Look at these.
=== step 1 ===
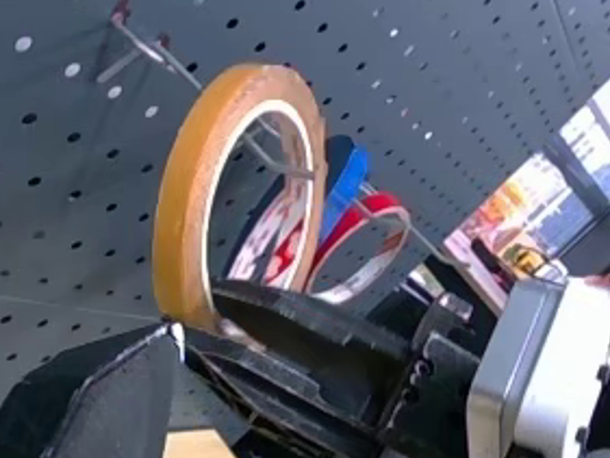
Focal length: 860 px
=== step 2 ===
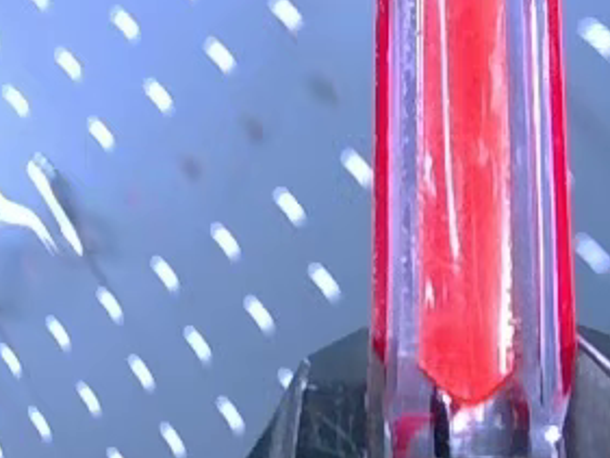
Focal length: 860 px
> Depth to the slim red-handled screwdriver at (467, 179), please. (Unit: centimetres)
9.5
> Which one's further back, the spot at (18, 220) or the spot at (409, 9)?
spot at (18, 220)
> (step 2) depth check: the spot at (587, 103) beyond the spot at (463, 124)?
Yes
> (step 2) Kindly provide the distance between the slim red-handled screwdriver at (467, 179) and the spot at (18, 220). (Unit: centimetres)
22.4
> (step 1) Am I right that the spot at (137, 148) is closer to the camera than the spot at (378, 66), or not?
Yes
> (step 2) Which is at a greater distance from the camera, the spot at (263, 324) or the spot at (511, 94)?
spot at (263, 324)
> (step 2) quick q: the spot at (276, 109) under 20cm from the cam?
No
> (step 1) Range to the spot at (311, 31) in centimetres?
39.4
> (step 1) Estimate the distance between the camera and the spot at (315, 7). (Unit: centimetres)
38.3
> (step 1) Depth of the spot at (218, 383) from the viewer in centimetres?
25.7
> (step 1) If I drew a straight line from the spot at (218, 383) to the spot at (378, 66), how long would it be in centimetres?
24.6
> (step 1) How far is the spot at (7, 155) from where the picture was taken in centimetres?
32.3
